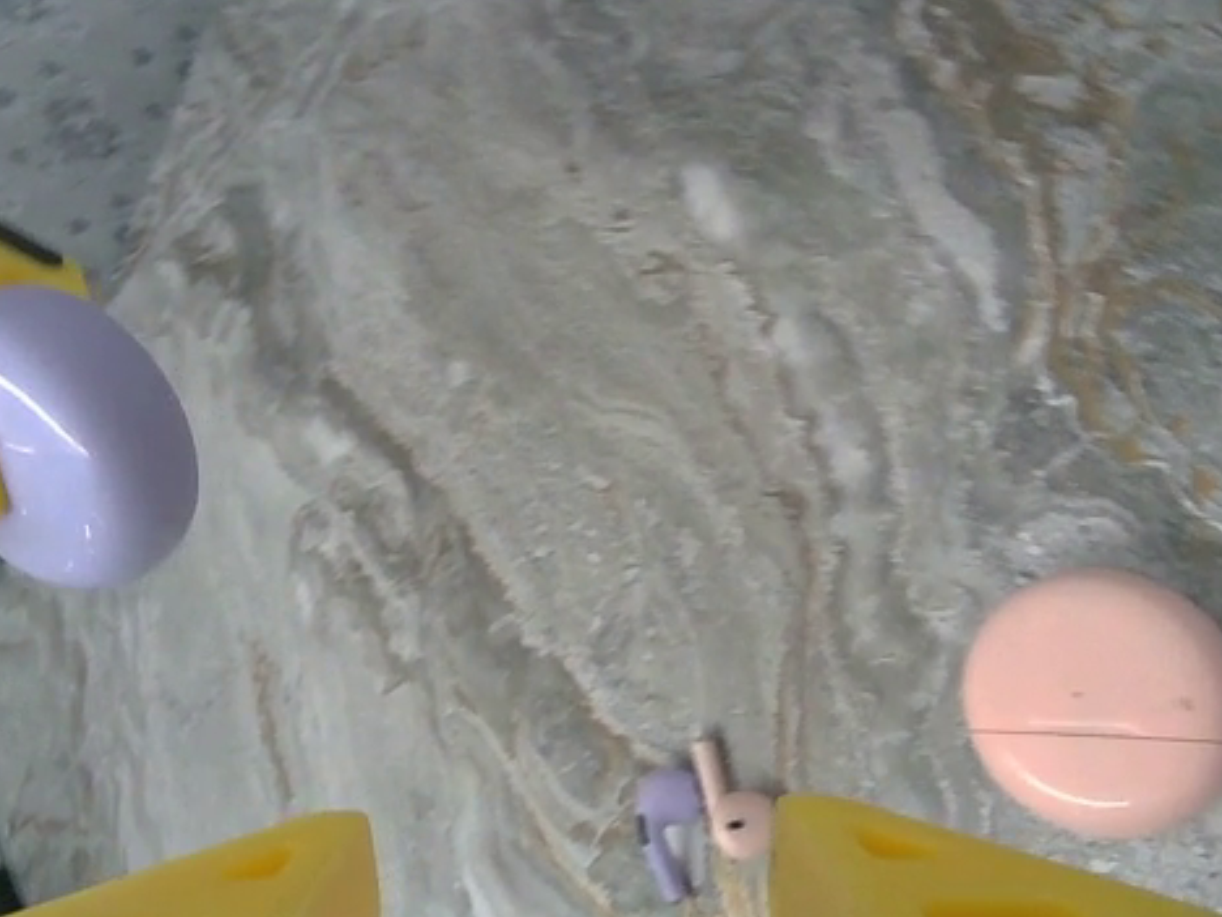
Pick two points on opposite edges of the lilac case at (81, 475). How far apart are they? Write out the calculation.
True size ~ 4.6 cm
Edges: (6, 287), (123, 581)
Size in the image = sqrt((123 - 6)**2 + (581 - 287)**2) = 316 px
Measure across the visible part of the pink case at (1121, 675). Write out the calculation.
True size ~ 4.7 cm
Edges: (1050, 818), (1165, 589)
Size in the image = sqrt((1165 - 1050)**2 + (818 - 589)**2) = 256 px
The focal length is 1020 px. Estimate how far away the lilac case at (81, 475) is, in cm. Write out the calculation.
Distance = focal length * true size / size in the image = 1020 * 4.6 / 316 = 14.8 cm
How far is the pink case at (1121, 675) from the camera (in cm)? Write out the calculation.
Distance = focal length * true size / size in the image = 1020 * 4.7 / 256 = 18.7 cm
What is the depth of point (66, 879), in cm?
50.7
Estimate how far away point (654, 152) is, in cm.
32.3
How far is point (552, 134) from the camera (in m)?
0.360
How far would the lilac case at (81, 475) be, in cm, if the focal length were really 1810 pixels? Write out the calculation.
Distance = focal length * true size / size in the image = 1810 * 4.6 / 316 = 26.3 cm
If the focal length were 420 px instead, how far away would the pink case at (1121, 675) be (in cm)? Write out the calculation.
Distance = focal length * true size / size in the image = 420 * 4.7 / 256 = 7.7 cm
